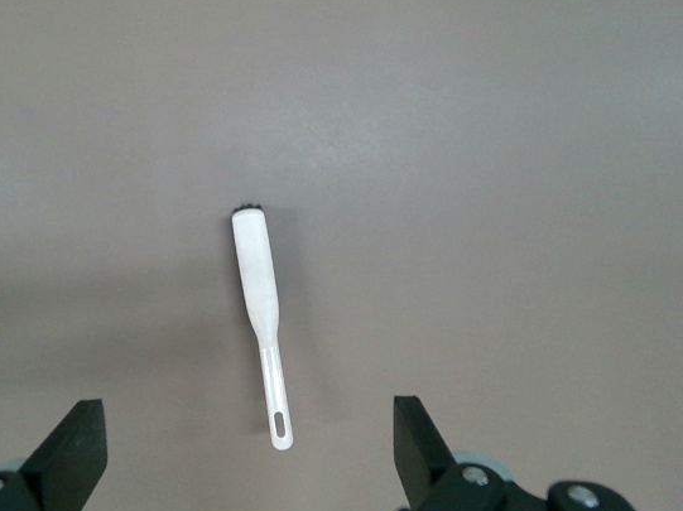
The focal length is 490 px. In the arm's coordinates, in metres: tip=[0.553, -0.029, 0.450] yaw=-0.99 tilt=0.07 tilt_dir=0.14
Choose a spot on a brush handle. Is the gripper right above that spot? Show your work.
Brush handle: at (269, 355)
Where the gripper would land: (260, 258)
Offset right in the image ≈ 0.009 m
Offset up in the image ≈ -0.116 m
Image right, in the arm's axes = (cos(yaw), sin(yaw)) = (cos(-0.99), sin(-0.99)) = (0.549, -0.836)
Image up, in the arm's axes = (-sin(yaw), cos(yaw)) = (0.836, 0.549)
Move = offset right * image right + offset up * image up = 0.009 * (0.549, -0.836) + (-0.116) * (0.836, 0.549) = (-0.092, -0.071) m
Goal = tip + move = (0.553, -0.029) + (-0.092, -0.071) = (0.461, -0.100) m
Distance to move = sqrt((-0.092)^2 + (-0.071)^2) = 0.116 m
Lined up (within 0.02 m)? 0.116 >= 0.02, so no
